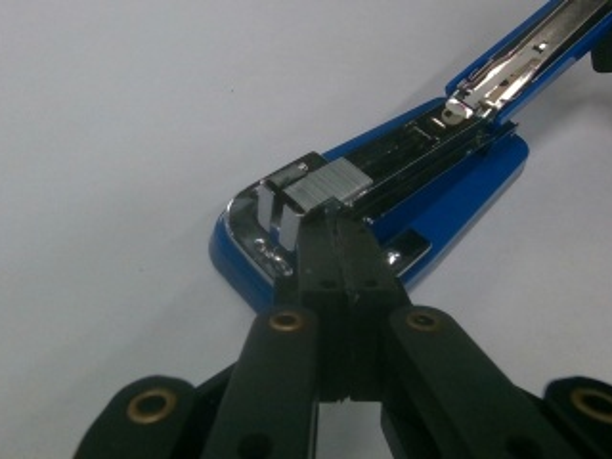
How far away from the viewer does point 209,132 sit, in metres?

Approximately 0.172 metres.

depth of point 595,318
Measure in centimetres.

Approximately 13.9 centimetres.

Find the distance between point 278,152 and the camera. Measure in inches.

Approximately 6.7 inches.

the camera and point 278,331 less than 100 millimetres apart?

Yes.

